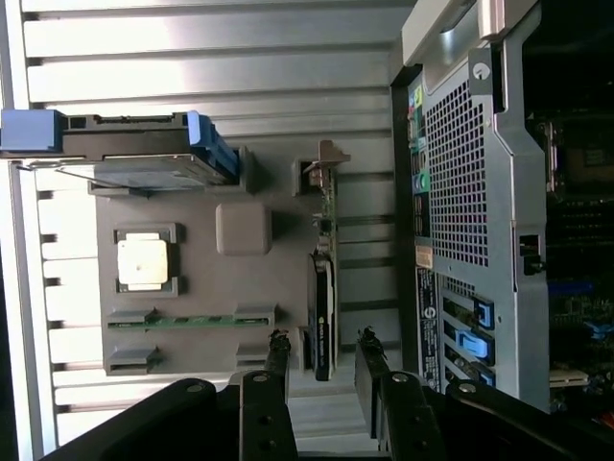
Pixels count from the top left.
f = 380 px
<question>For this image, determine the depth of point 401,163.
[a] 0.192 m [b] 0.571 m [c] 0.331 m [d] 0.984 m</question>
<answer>[c] 0.331 m</answer>
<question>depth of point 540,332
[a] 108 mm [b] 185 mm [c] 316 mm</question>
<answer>[b] 185 mm</answer>
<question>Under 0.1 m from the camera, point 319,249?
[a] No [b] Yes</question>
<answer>[a] No</answer>
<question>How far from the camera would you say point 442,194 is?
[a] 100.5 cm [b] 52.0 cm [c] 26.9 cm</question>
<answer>[c] 26.9 cm</answer>
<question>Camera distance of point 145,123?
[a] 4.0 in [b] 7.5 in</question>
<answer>[b] 7.5 in</answer>
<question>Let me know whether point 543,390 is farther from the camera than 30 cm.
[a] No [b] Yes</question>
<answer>[a] No</answer>
